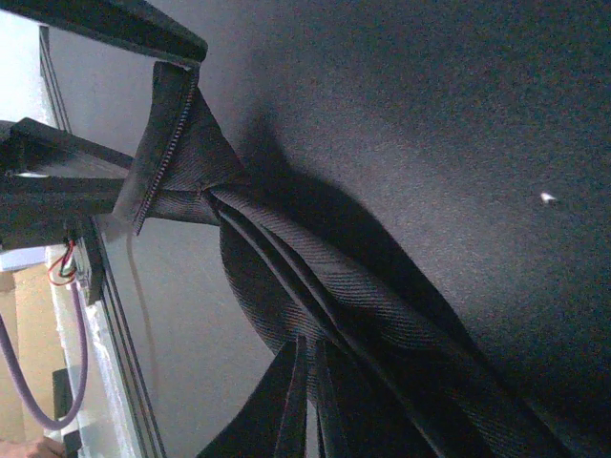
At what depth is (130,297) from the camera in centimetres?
27.0

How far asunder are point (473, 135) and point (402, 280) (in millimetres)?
31

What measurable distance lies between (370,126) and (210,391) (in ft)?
0.468

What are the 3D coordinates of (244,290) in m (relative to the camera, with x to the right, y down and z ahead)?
(-0.016, 0.017, 0.103)

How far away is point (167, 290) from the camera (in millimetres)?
202

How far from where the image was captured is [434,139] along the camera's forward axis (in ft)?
0.235

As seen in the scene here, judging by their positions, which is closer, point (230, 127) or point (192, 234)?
point (230, 127)

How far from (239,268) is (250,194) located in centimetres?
2.1

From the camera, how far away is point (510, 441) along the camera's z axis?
62mm

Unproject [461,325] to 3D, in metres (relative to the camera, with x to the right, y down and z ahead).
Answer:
(0.030, 0.018, 0.070)

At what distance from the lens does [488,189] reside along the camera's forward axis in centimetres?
6.5

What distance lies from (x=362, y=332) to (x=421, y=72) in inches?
2.17

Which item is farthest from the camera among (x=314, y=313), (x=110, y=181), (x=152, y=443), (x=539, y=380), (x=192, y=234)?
(x=152, y=443)

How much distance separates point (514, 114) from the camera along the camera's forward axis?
0.060 meters

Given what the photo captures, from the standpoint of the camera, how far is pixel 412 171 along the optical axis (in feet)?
0.250

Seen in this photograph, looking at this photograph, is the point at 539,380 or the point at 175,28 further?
the point at 175,28

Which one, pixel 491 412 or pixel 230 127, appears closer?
pixel 491 412

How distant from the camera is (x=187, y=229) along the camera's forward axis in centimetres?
17.2

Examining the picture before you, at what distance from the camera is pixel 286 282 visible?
0.096m

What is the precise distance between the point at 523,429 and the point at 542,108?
5.2cm

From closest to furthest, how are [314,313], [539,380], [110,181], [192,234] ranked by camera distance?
[539,380] → [314,313] → [110,181] → [192,234]

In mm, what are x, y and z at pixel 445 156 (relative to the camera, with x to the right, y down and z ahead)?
(27, -14, 70)

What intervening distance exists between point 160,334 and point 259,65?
0.554ft
